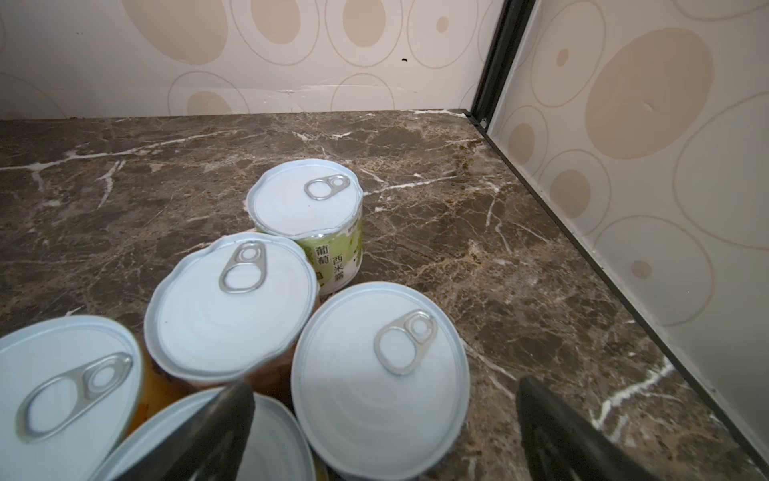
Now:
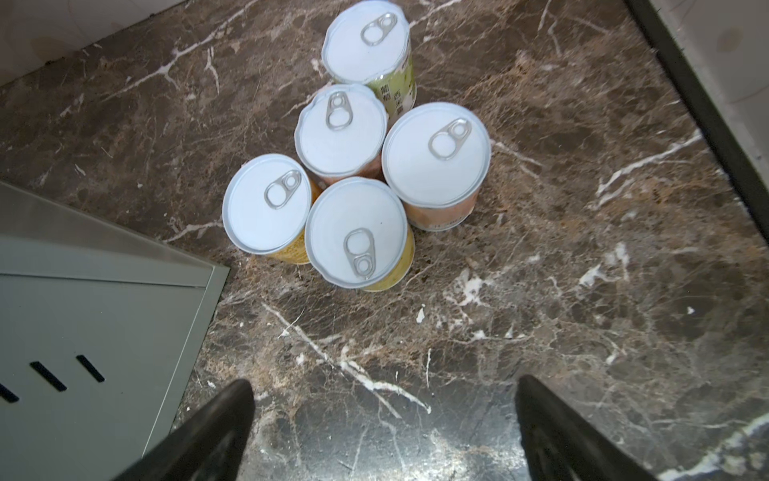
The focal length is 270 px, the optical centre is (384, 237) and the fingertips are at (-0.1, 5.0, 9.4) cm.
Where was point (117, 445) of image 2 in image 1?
out of view
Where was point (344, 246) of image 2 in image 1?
out of view
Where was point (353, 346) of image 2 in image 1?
out of view
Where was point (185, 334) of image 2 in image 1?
out of view
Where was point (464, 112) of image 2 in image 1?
[423, 300]
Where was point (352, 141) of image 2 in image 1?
[254, 315]
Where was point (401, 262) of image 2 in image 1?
out of view
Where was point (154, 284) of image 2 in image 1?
out of view
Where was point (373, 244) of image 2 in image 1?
out of view
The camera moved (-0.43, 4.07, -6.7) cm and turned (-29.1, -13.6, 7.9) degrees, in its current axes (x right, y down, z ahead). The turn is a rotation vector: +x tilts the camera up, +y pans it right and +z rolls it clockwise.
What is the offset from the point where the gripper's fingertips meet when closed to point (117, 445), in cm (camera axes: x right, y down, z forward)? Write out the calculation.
In image 1: out of view, so can't triangulate
Estimated depth ≈ 20.7 cm
Right of the camera ≈ -20.6 cm
Down from the camera ≈ 15.0 cm
From the fingertips = (right, down, depth) − fingertips = (-20.6, 15.0, 20.7) − (-0.1, 5.0, 9.4) = (-20.5, 10.0, 11.3) cm
Between the fingers? no
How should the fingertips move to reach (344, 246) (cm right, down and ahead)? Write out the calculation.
In image 1: out of view, so can't triangulate
Estimated depth ≈ 19.0 cm
Right of the camera = (x − centre x) × depth / focal length = (344 − 384) × 19.0 / 270 = -2.8 cm
Down from the camera = (y − centre y) × depth / focal length = (246 − 237) × 19.0 / 270 = 0.6 cm
From the fingertips = (right, down, depth) − fingertips = (-2.8, 0.6, 19.0) − (-0.1, 5.0, 9.4) = (-2.7, -4.4, 9.6) cm
Between the fingers? no
